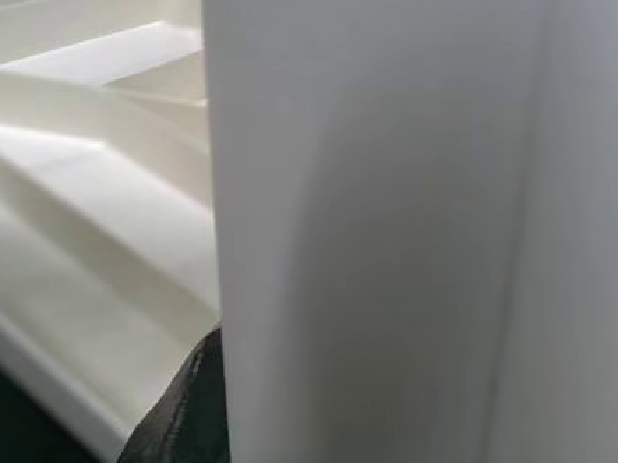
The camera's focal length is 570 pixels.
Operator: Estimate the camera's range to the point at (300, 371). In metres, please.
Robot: Roughly 0.054 metres.
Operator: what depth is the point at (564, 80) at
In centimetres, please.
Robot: It's roughly 4.7 centimetres from the lens.
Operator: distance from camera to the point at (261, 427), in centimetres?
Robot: 5.7 centimetres, roughly.
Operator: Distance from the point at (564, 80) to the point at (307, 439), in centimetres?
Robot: The distance is about 4.0 centimetres.
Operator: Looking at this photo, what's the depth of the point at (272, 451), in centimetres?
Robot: It's roughly 5.7 centimetres from the lens.
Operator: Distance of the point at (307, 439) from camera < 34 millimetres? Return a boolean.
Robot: false
